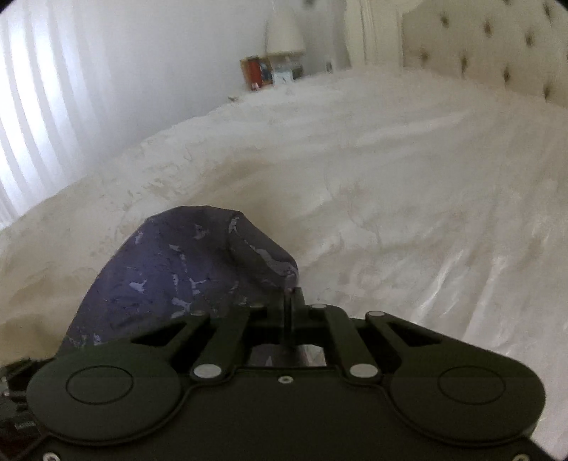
- Now find how far the spot at (114, 86) is from the bedspread at (390, 195).
- 1.204 m
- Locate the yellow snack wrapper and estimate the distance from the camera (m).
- not in view
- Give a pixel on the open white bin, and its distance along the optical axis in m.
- no open white bin in this image
- How far would I have to move to get from the spot at (145, 170) to the spot at (485, 115) in a straight line?
- 0.675 m
- Where along the depth axis is the spot at (438, 318), counting from the camera?
- 0.166 m
